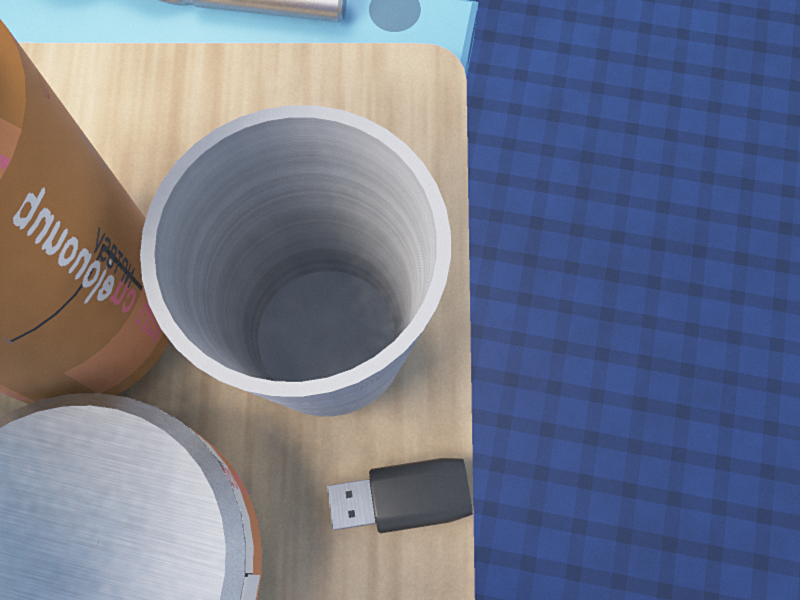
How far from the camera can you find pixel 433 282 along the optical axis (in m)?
0.19

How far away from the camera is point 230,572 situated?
21.7 cm

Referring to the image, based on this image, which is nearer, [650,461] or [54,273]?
[54,273]

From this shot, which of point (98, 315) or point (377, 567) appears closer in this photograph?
point (98, 315)

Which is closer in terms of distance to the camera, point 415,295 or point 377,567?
point 415,295

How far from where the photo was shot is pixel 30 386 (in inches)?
8.98

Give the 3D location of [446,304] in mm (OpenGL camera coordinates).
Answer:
(14, -1, -272)

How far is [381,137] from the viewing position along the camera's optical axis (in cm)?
19.9

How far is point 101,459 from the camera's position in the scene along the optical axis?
8.82 inches

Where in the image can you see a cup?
(297,256)

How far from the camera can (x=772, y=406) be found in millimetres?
921

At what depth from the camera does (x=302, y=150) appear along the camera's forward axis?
21.3 centimetres

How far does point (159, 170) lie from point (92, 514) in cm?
11.4

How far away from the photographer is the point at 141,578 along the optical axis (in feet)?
0.71

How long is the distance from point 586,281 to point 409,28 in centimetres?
69.1

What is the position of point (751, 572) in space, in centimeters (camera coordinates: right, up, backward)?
(33.9, -26.3, -87.4)

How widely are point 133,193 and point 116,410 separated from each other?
0.274 ft

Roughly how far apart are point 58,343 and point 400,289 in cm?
8.8
